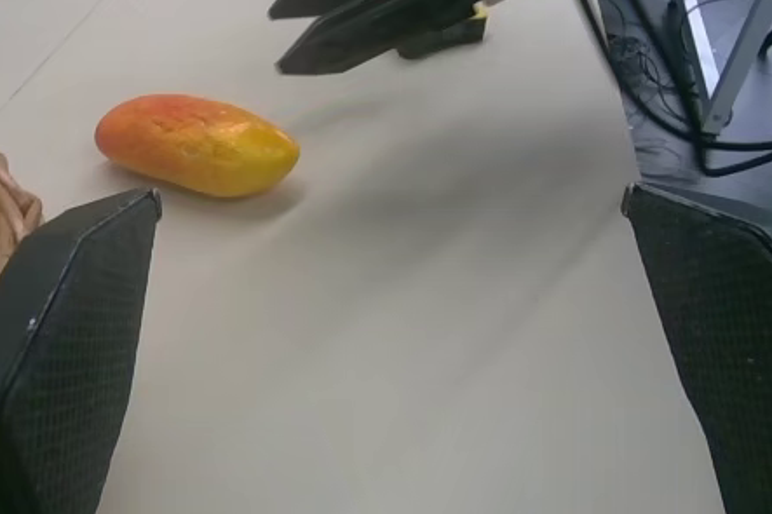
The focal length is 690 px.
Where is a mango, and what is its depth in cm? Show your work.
Position in the image: (204, 147)
Edge pixels: (106, 116), (289, 170)
Apparent span = √((289 − 106)² + (170 − 116)²) = 191 px
Actual span ≈ 10.5 cm
Depth = focal length × actual span ÷ apparent span = 690 × 10.5 ÷ 191 = 37.9 cm
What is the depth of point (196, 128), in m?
0.35
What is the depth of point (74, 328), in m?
0.07
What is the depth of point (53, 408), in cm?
6.3
